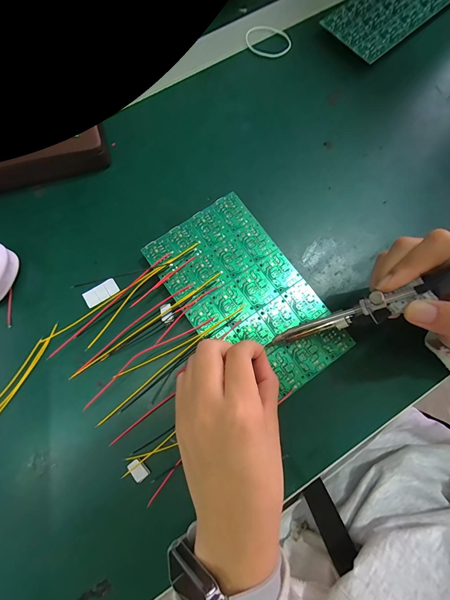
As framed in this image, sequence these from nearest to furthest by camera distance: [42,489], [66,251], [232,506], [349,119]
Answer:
1. [232,506]
2. [42,489]
3. [66,251]
4. [349,119]

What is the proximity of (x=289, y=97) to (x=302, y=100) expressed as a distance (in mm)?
14

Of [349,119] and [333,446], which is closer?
[333,446]

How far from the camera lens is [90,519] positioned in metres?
0.22

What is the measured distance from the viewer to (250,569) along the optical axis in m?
0.15

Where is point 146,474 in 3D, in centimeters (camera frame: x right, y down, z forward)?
(-6.2, 13.7, 22.1)

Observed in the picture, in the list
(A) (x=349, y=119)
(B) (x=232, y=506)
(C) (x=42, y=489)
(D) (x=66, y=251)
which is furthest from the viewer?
(A) (x=349, y=119)

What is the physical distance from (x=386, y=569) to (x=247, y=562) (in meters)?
0.13

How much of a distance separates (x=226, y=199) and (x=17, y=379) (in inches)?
9.41

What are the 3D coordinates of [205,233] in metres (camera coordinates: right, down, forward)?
(-0.018, -0.061, 0.254)

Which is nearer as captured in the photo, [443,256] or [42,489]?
[443,256]

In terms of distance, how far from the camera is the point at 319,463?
22.7cm

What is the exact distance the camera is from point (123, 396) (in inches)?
9.31

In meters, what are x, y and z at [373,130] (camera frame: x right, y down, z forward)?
(0.157, -0.179, 0.295)

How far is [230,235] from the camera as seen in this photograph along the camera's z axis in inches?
10.02

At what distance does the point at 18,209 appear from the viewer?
0.27m

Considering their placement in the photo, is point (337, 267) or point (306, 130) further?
point (306, 130)

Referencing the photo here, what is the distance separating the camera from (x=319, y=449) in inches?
9.03

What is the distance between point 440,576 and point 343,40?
492 millimetres

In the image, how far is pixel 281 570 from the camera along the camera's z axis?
0.17 meters

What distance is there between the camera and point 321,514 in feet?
0.88

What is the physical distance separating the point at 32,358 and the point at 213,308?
160mm

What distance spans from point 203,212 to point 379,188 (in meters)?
0.18
